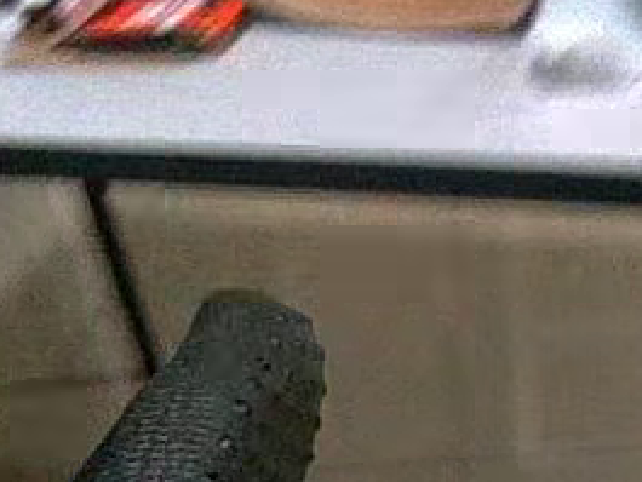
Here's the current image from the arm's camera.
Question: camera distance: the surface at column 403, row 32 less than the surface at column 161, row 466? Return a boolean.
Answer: False

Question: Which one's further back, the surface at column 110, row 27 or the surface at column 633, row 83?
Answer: The surface at column 110, row 27

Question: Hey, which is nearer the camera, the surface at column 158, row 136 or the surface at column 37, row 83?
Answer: The surface at column 158, row 136

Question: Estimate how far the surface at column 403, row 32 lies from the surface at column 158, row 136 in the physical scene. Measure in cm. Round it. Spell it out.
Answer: Ten centimetres

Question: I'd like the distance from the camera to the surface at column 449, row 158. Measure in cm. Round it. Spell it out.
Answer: Twenty-seven centimetres

